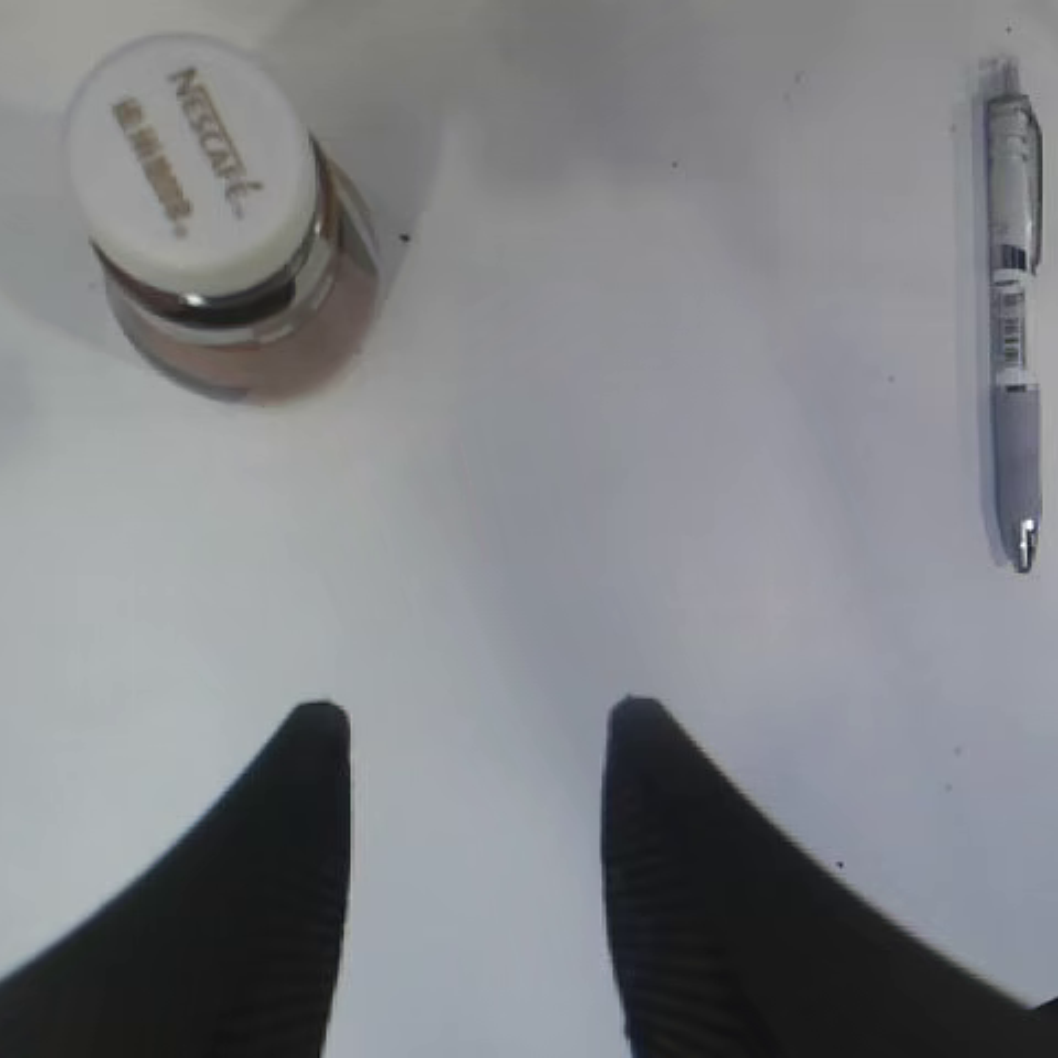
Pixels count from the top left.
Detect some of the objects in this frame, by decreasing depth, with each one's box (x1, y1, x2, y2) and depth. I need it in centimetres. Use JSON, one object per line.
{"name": "silver pen", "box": [985, 60, 1043, 573], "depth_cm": 31.5}
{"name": "glass coffee jar", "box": [64, 35, 379, 403], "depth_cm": 14.5}

